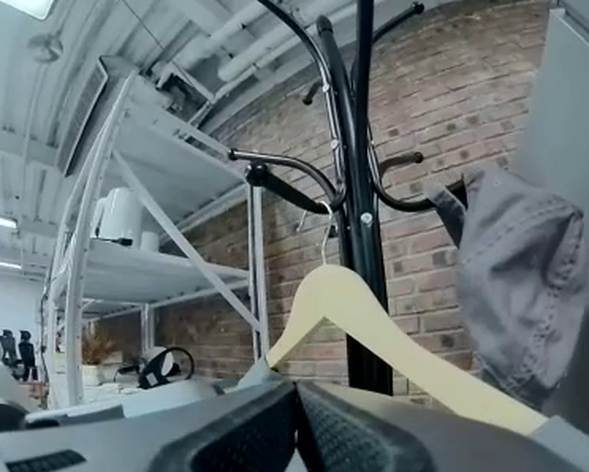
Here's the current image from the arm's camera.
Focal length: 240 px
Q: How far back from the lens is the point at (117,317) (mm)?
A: approx. 1693 millimetres
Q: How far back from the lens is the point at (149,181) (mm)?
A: approx. 970 millimetres
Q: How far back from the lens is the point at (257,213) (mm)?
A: approx. 967 millimetres
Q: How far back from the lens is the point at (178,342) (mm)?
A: approx. 1238 millimetres
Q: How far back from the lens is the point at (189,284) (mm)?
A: approx. 963 millimetres
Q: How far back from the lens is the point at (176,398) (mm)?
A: approx. 88 millimetres
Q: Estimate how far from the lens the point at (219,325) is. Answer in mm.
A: approx. 1081 millimetres
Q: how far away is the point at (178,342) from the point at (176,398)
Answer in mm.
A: approx. 1419 millimetres
